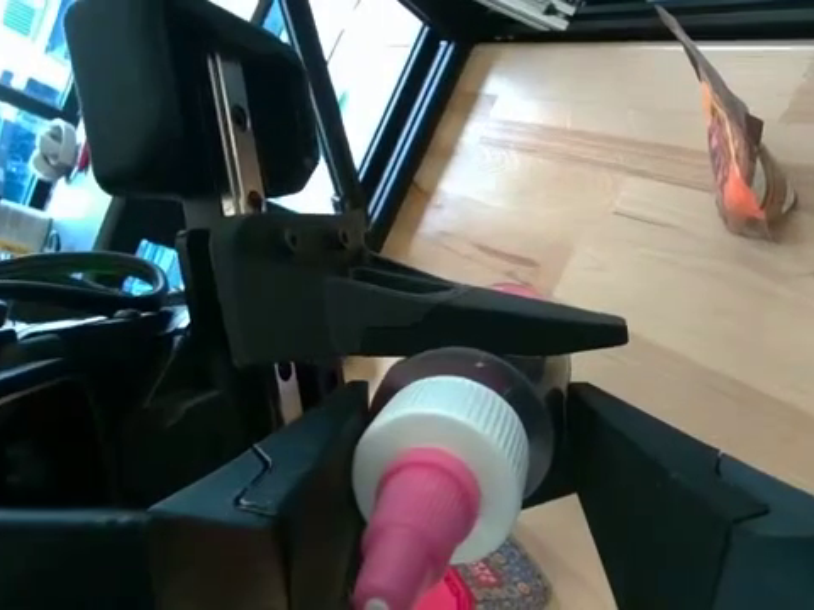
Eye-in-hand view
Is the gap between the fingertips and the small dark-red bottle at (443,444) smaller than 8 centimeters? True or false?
true
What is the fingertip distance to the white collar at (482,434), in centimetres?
3
